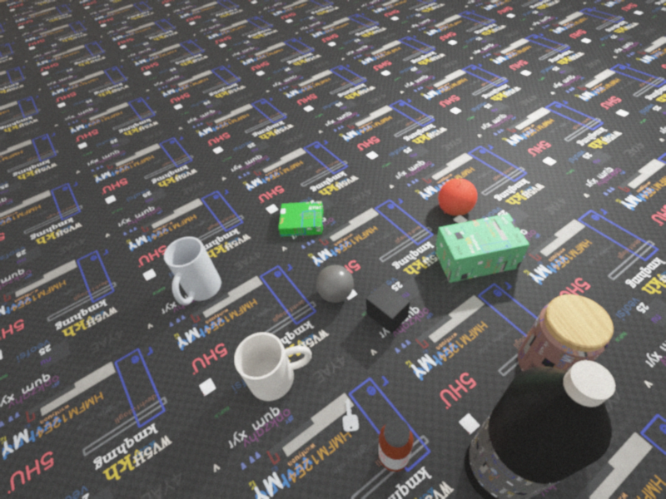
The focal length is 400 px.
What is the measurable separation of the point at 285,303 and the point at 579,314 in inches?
18.18

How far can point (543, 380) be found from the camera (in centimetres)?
34.9

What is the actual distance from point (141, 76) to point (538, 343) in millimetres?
1436

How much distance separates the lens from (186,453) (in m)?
0.590

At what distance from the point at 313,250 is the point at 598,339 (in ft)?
1.630

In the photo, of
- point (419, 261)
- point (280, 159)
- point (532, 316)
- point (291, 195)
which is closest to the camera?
point (532, 316)

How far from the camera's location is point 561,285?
2.346 feet

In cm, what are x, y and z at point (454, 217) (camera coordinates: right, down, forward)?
(25.4, -6.7, 84.0)

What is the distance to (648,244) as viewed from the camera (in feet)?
2.476

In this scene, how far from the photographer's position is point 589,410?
1.025ft

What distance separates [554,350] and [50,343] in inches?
32.56

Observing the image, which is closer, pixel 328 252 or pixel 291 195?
pixel 328 252

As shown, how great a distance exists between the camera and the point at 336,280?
686mm

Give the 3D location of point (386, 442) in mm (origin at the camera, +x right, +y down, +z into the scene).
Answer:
(65, 232, 486)

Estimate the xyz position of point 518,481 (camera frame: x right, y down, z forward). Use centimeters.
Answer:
(19.0, 23.7, 41.3)

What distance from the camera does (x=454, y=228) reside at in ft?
2.396

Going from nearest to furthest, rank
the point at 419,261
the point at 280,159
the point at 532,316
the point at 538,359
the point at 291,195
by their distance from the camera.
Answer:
the point at 538,359
the point at 532,316
the point at 419,261
the point at 291,195
the point at 280,159

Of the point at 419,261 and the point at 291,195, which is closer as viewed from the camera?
the point at 419,261

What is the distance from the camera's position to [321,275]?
70.0cm

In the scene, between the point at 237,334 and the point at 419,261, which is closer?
the point at 237,334

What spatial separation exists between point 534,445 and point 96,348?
698 millimetres

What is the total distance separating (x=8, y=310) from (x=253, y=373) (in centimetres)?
52.5

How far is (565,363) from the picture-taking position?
0.534 metres
